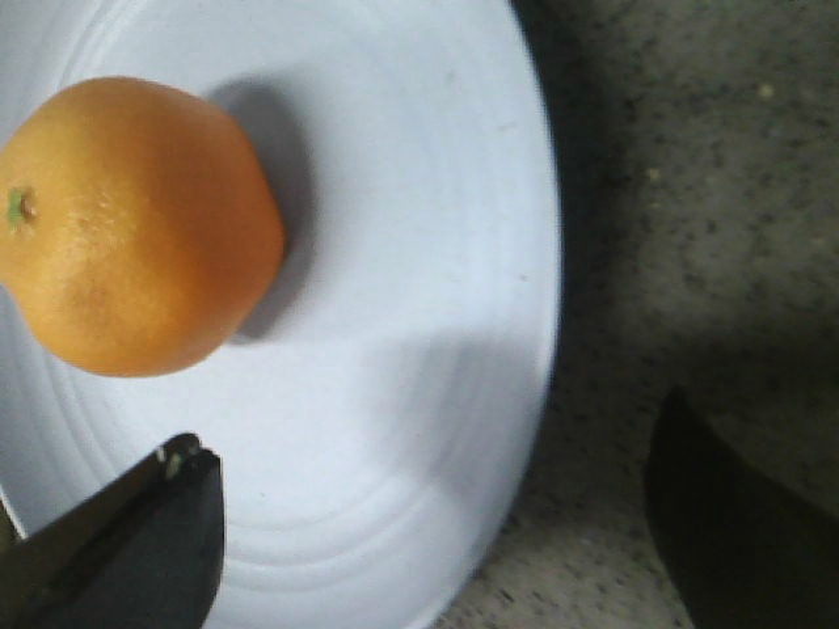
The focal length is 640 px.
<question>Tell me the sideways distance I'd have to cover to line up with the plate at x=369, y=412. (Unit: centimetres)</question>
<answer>1.6 cm to the left</answer>
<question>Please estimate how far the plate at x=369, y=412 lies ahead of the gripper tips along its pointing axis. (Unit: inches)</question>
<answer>2.2 in</answer>
